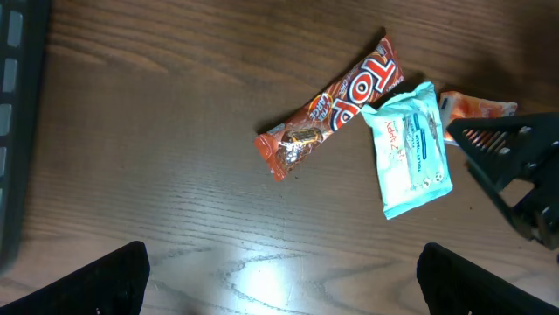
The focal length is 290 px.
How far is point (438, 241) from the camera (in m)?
0.341
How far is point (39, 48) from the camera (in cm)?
26.0
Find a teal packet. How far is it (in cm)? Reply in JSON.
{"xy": [404, 122], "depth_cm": 27.9}
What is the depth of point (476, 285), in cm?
6.7
